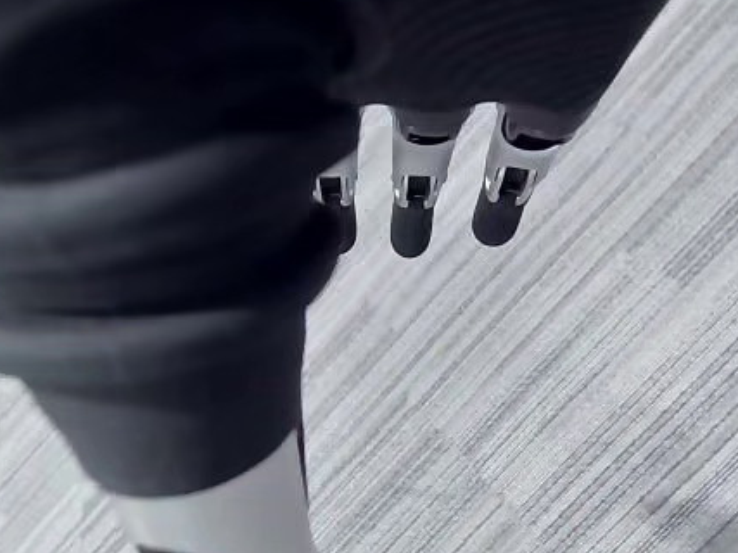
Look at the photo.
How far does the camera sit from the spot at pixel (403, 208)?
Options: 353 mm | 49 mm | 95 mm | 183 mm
183 mm
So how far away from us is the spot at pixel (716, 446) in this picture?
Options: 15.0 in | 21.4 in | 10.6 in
21.4 in
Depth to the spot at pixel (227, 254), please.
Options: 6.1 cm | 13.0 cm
6.1 cm
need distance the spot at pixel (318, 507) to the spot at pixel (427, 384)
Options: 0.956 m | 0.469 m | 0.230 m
0.230 m
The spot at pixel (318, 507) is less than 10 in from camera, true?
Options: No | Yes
No
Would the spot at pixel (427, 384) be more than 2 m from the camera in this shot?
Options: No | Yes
No
